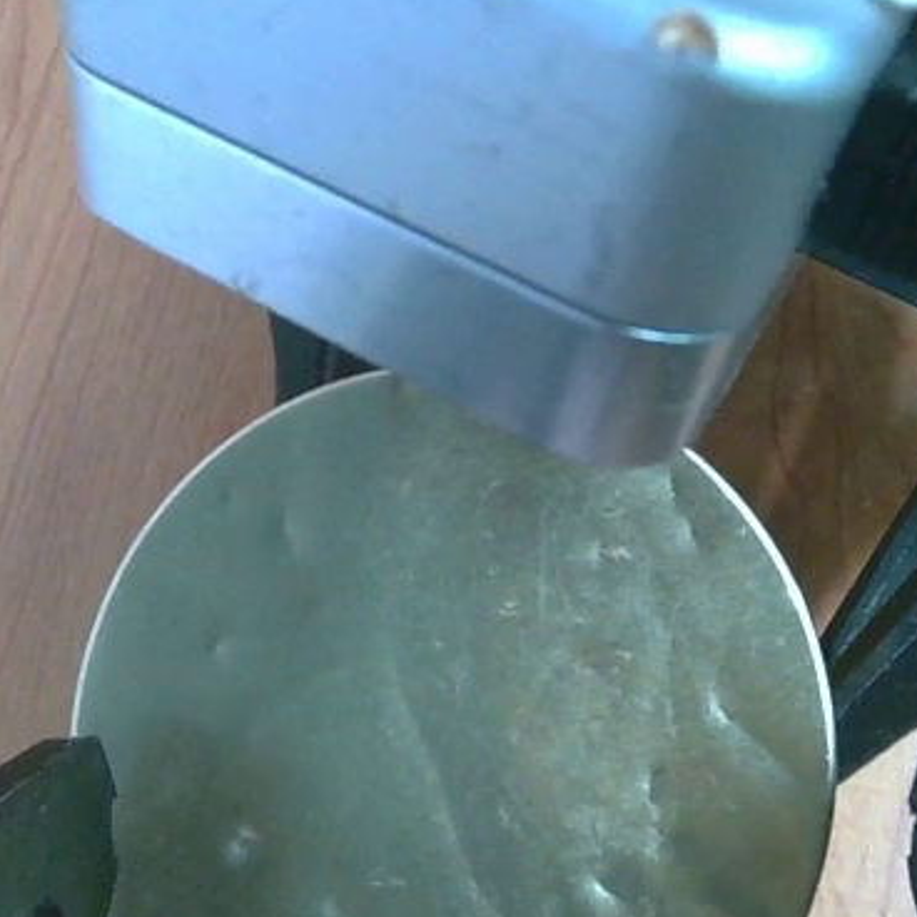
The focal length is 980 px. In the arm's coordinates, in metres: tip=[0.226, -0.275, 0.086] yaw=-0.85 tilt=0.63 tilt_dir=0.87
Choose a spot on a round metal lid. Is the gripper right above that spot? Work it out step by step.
Round metal lid: pixel (457, 708)
Spot straight below the gripper: (521, 791)
Gap right in the image ≈ -0.007 m
Gap up in the image ≈ 0.007 m
Image right, in the arm's axes = (cos(yaw), sin(yaw)) = (cos(-0.85), sin(-0.85)) = (0.660, -0.751)
Image up, in the arm's axes = (-sin(yaw), cos(yaw)) = (0.751, 0.660)
Move = gap right · image right + gap up · image up = -0.007 · (0.660, -0.751) + 0.007 · (0.751, 0.660) = (0.001, 0.010) m
Goal = tip + move = (0.226, -0.275) + (0.001, 0.010) = (0.227, -0.265) m
Length of the move = √(0.001² + 0.010²) = 0.010 m
Lined up (within 0.02 m)? 0.010 < 0.02, so yes
